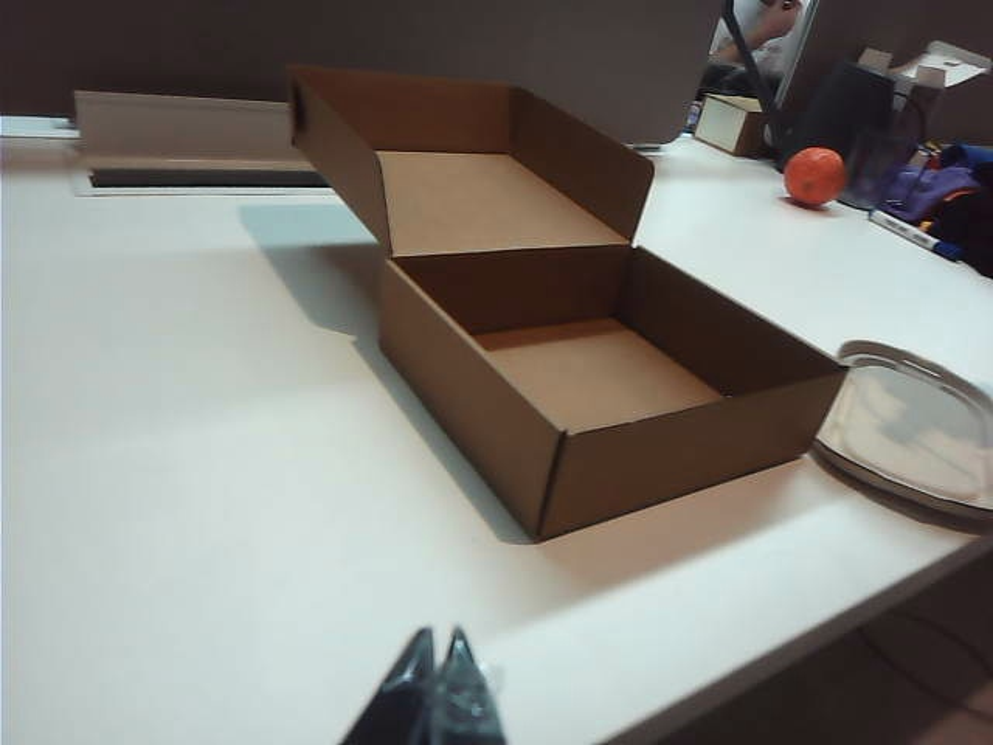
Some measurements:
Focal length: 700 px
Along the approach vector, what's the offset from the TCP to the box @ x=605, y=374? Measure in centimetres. 35 cm.
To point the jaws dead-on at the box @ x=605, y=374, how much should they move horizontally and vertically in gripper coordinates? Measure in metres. 0.07 m right and 0.15 m down.
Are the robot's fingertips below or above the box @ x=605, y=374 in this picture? Below.
